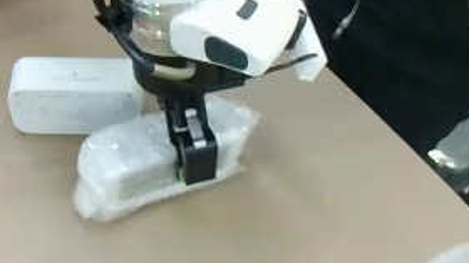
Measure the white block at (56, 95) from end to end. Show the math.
Physical size ≈ 13.3 cm
Endpoints: (9, 95), (141, 97)
Size in pixels = √((141 - 9)² + (97 - 95)²) = 132 px
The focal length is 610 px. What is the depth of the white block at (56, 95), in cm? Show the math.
Distance = focal length × physical size / size in pixels = 610 × 13.3 / 132 = 61.5 cm
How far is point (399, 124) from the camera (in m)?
0.876
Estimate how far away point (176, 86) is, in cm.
44.6
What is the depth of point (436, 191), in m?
0.641
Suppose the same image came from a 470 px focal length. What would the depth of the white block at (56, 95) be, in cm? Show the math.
Distance = focal length × physical size / size in pixels = 470 × 13.3 / 132 = 47.4 cm
